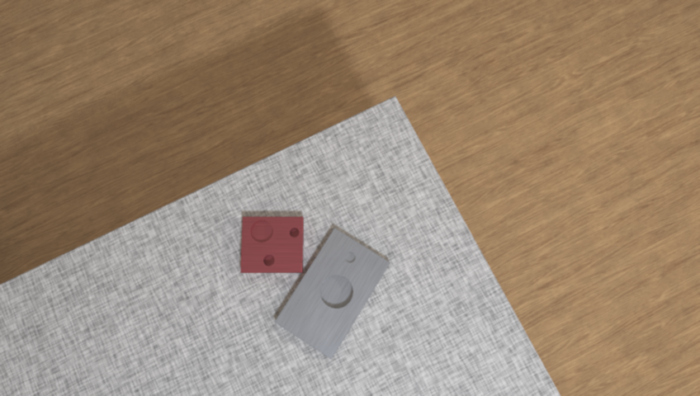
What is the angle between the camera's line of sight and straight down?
approx. 11°
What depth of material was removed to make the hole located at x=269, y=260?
approx. 0.6 in
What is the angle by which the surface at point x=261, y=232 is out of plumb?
approx. 90°
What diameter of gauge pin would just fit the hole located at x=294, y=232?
approx. 0.6 in
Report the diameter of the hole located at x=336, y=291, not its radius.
approx. 1.9 in
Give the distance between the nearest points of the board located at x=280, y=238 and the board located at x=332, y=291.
approx. 0.2 in
